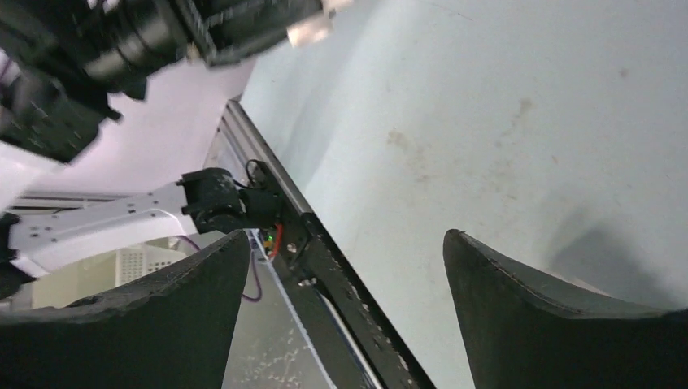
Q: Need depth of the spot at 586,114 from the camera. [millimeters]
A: 274 mm
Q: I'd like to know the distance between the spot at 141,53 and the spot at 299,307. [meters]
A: 0.383 m
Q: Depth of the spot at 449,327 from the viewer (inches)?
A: 13.7 in
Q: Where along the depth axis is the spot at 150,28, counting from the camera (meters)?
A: 0.254 m
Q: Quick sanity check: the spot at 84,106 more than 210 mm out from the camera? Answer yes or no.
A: Yes
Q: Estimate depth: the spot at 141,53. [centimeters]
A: 26.6 cm
